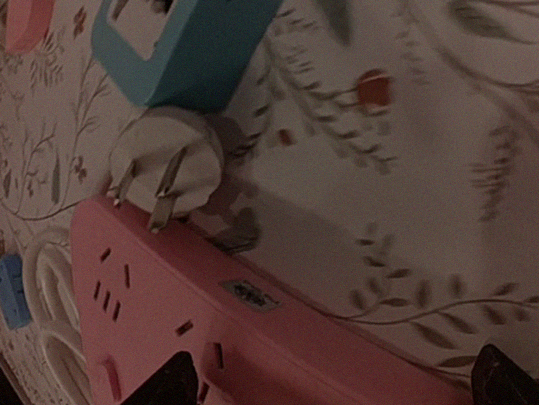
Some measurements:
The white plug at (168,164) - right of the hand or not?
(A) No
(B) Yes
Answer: A
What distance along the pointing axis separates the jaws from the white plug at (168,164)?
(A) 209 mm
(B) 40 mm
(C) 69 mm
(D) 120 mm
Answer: B
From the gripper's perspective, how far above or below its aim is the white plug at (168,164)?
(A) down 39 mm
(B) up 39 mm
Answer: B
